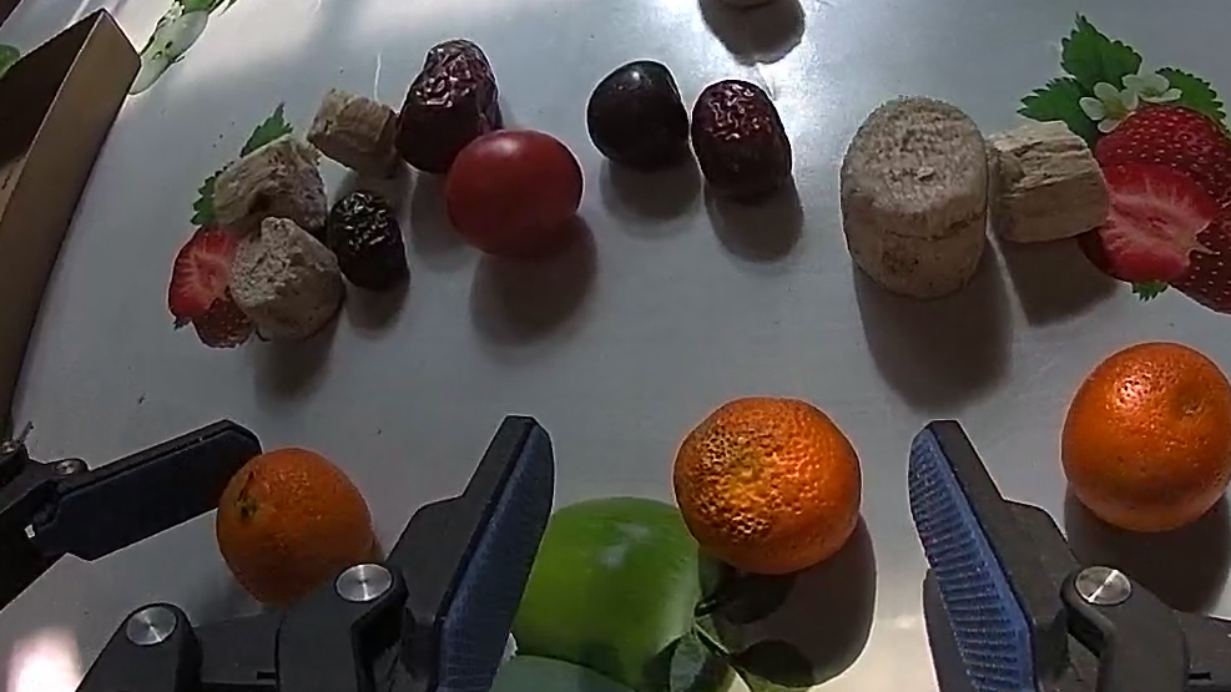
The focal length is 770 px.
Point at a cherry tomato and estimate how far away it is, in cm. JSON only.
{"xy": [513, 185], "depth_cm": 16.5}
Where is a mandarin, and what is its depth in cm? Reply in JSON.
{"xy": [1150, 432], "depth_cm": 10.5}
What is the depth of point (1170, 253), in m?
0.149
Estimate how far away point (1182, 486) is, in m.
0.102
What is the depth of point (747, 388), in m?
0.152
